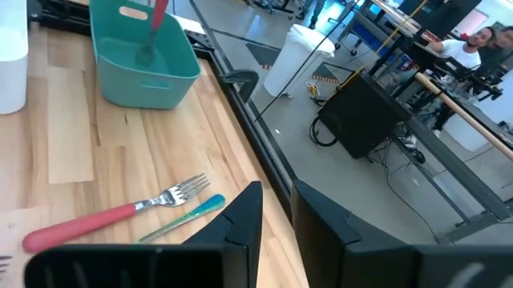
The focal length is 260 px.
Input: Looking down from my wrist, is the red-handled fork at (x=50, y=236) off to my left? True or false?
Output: True
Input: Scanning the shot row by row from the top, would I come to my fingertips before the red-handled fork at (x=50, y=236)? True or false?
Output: True.
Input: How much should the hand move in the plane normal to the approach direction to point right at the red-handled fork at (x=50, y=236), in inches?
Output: You'd move 8.0 inches to the left and 4.3 inches down.
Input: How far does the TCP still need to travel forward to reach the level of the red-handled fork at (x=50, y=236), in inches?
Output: 3.9 inches or so.
